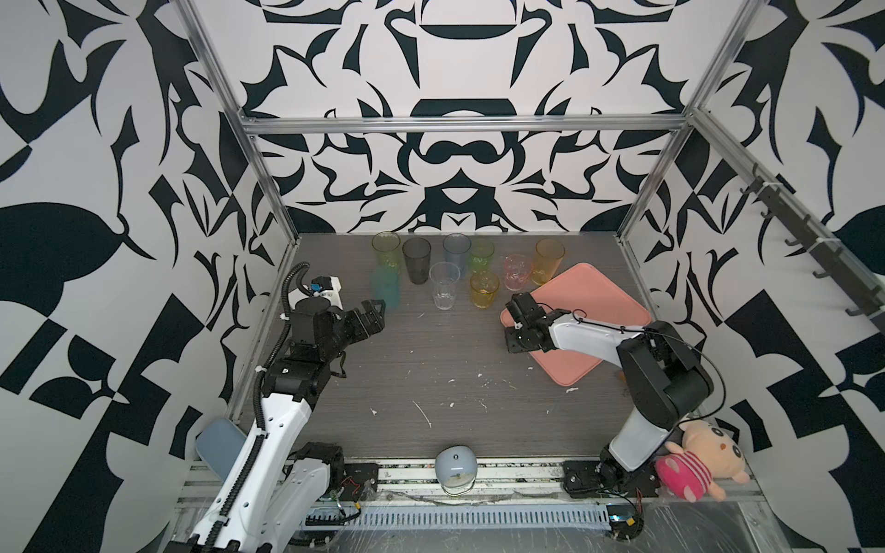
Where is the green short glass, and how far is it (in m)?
(481, 250), 1.074 m
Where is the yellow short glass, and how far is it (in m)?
(483, 285), 1.046 m
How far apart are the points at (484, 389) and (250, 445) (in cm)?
56.7
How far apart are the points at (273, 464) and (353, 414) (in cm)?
41.8
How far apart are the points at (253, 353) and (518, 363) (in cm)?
75.1
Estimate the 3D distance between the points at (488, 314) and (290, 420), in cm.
64.4
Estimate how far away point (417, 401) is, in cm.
87.1
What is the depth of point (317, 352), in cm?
56.8
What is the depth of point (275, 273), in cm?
119.4
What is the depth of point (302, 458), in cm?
64.7
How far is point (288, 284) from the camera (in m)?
0.54
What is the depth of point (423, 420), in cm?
84.6
